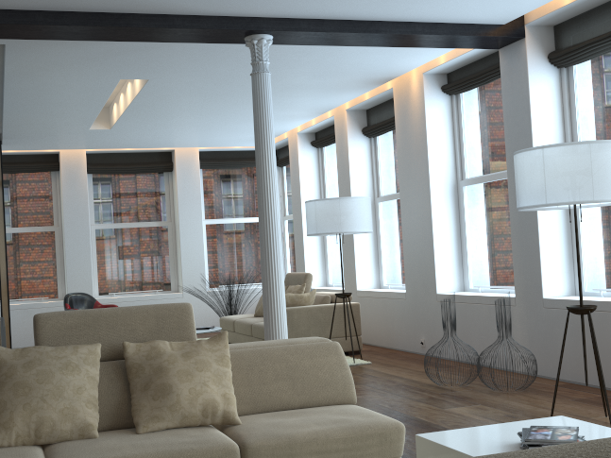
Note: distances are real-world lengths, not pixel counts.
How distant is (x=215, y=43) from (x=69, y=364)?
4034mm

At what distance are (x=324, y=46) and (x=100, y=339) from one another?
4.26 metres

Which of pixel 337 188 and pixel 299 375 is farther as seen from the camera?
pixel 337 188

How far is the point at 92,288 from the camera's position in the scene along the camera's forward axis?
12888 millimetres

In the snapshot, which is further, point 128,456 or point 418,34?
point 418,34

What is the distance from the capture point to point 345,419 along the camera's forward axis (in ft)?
12.5

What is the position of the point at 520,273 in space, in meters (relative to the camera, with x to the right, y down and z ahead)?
(1.88, 0.39, 7.47)

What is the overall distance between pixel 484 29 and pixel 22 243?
8.47m

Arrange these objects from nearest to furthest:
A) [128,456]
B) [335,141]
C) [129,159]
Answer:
[128,456]
[335,141]
[129,159]

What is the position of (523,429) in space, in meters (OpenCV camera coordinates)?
(1.04, 0.96, 4.08)

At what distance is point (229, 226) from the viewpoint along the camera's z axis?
14067mm

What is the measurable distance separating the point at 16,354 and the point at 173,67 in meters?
4.61

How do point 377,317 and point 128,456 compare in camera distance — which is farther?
point 377,317

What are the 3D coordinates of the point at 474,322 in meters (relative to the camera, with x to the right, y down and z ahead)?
(1.63, 0.90, 8.21)

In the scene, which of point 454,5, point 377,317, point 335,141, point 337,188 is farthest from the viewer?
point 337,188

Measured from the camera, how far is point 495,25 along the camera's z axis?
23.5 ft

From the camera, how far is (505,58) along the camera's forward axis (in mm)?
7546

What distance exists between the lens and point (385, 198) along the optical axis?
34.9ft

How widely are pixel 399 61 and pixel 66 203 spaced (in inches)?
259

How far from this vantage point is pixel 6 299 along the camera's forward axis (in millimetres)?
11104

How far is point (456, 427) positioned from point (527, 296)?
2.31m

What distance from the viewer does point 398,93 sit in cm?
948

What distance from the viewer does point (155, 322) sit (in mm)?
4126
